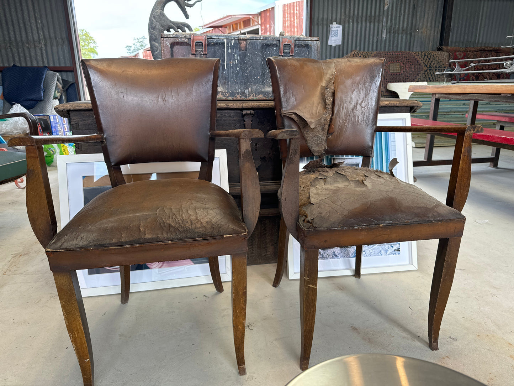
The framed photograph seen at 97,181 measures 74 cm across.
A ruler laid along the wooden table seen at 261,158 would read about 143 cm.
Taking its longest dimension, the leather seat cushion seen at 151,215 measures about 46 cm.
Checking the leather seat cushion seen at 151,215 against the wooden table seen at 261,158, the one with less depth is the leather seat cushion.
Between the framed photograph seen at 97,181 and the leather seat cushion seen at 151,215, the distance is 66 cm.
